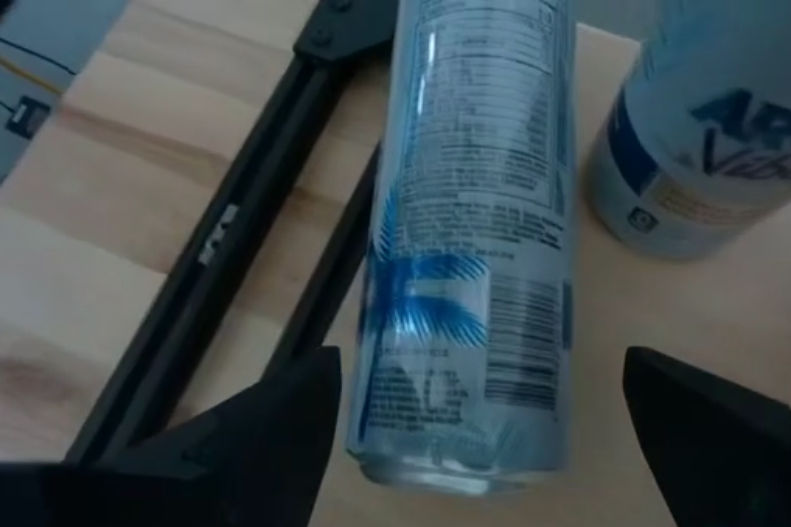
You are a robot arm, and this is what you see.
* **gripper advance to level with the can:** 1.3cm
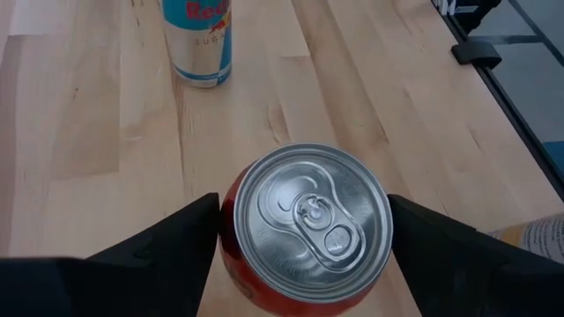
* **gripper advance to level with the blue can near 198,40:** 13.0cm
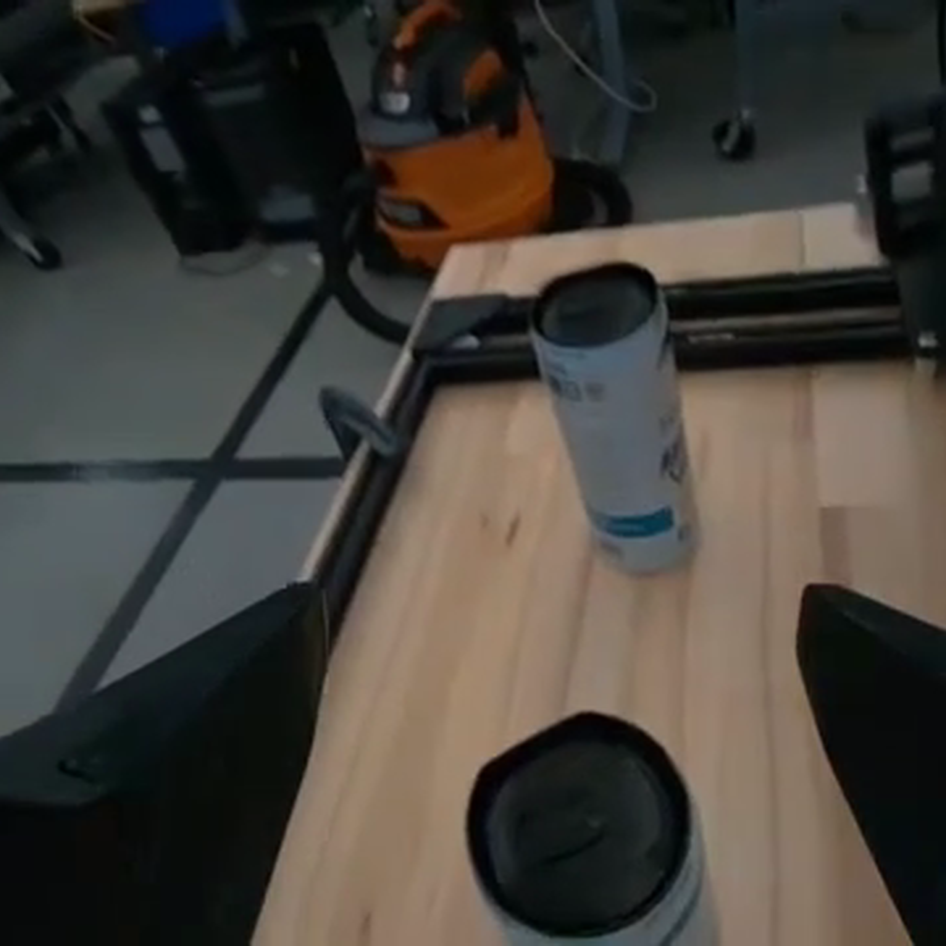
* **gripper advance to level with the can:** 6.1cm
